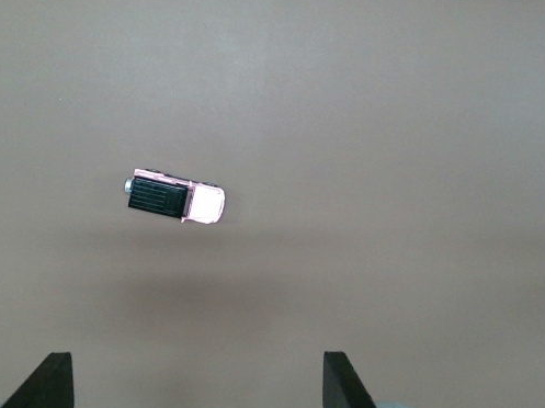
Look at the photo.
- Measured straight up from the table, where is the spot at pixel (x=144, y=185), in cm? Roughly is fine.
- About 5cm.
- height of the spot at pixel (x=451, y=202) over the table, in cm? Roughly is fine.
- About 0cm.
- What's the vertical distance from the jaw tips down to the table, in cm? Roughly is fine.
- About 43cm.
